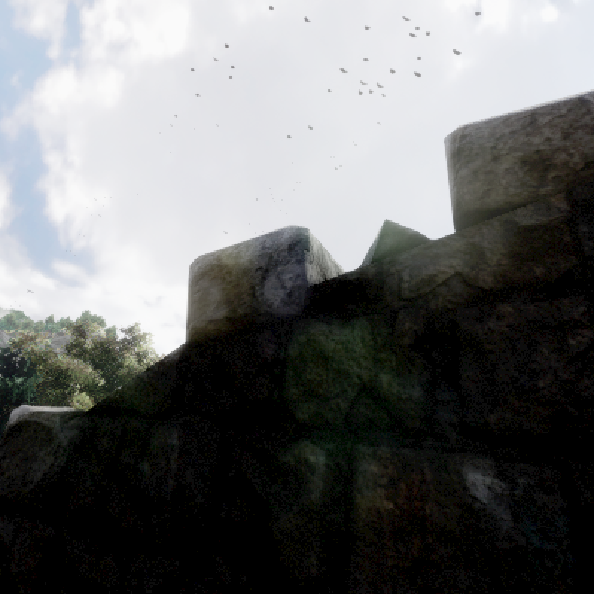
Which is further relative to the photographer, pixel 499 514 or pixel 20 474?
pixel 20 474

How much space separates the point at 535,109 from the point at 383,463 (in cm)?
138

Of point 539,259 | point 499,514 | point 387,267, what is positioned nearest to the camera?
point 499,514

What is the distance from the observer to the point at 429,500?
1.52 meters

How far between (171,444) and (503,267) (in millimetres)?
1485

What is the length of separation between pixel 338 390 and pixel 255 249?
79 centimetres

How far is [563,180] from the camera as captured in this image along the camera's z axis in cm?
170

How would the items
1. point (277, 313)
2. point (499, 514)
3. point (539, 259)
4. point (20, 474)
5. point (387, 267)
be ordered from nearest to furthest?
point (499, 514), point (539, 259), point (387, 267), point (277, 313), point (20, 474)

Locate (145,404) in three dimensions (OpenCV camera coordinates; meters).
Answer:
(-0.71, 0.49, 2.25)

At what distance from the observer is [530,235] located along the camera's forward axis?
1684mm

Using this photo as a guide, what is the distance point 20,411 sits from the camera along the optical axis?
2616mm

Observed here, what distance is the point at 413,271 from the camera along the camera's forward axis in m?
1.85

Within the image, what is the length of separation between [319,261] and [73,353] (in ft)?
97.2

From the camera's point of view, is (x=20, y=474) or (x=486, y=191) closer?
(x=486, y=191)

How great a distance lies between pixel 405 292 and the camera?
183 cm

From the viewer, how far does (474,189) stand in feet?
6.08

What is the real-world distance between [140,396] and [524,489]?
161 cm

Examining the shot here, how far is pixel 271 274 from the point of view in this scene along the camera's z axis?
215cm

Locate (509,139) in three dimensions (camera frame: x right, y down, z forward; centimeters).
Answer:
(80, -60, 181)

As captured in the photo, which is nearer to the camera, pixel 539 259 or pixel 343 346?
pixel 539 259

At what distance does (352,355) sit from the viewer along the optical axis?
6.02ft

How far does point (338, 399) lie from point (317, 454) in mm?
198

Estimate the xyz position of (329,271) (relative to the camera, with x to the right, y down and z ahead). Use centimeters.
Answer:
(15, -13, 232)
